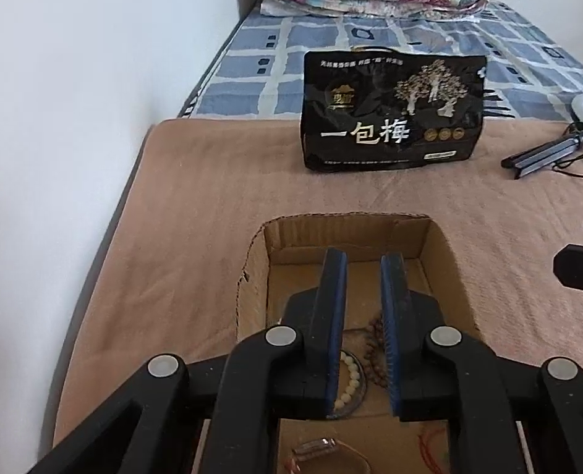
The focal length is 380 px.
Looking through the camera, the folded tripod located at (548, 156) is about 17.6 inches away.
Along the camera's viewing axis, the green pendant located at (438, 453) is 9.6 inches out.
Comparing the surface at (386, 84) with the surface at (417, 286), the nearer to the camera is the surface at (417, 286).
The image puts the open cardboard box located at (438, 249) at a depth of 12.7 inches.
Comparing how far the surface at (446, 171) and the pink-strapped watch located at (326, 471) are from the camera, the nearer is the pink-strapped watch located at (326, 471).
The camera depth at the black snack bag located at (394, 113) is 16.7 inches.
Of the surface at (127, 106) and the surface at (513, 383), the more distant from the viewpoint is the surface at (127, 106).
